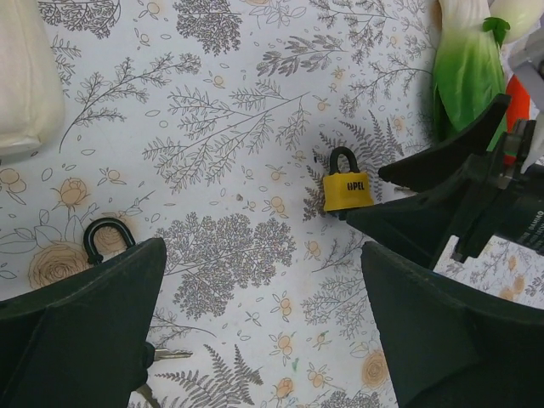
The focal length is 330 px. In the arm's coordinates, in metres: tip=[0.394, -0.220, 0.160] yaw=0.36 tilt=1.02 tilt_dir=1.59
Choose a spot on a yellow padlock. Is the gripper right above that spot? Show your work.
Yellow padlock: at (346, 190)
Where the gripper would land: (183, 236)
Offset right in the image ~ 0.144 m
Offset up in the image ~ 0.042 m
Image right, in the arm's axes = (cos(yaw), sin(yaw)) = (cos(0.36), sin(0.36)) = (0.936, 0.352)
Image up, in the arm's axes = (-sin(yaw), cos(yaw)) = (-0.352, 0.936)
Move = offset right * image right + offset up * image up = 0.144 * (0.936, 0.352) + 0.042 * (-0.352, 0.936) = (0.120, 0.090) m
Goal = tip + move = (0.394, -0.220) + (0.120, 0.090) = (0.514, -0.130) m
Length of the move = sqrt(0.120**2 + 0.090**2) = 0.150 m
Lined up (within 0.02 m)? 0.150 >= 0.02, so no
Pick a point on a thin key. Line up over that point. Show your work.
Thin key: at (144, 390)
Where the gripper would land: (183, 236)
Offset right in the image ~ -0.027 m
Offset up in the image ~ -0.119 m
Image right, in the arm's axes = (cos(yaw), sin(yaw)) = (cos(0.36), sin(0.36)) = (0.936, 0.352)
Image up, in the arm's axes = (-sin(yaw), cos(yaw)) = (-0.352, 0.936)
Move = offset right * image right + offset up * image up = -0.027 * (0.936, 0.352) + (-0.119) * (-0.352, 0.936) = (0.017, -0.121) m
Goal = tip + move = (0.394, -0.220) + (0.017, -0.121) = (0.411, -0.341) m
Length of the move = sqrt(0.017**2 + (-0.121)**2) = 0.122 m
Lined up before the move (within 0.02 m)? 0.122 >= 0.02, so no
